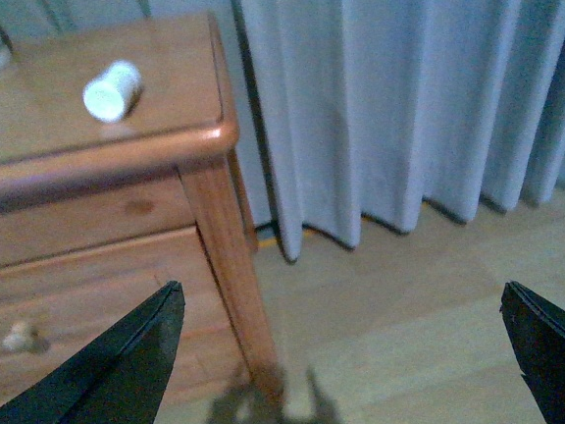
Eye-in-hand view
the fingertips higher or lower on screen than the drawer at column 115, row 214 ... lower
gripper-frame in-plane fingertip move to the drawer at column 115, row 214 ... left by 17 centimeters / down by 9 centimeters
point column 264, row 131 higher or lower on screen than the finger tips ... higher
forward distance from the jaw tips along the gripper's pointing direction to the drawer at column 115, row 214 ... 20 centimeters
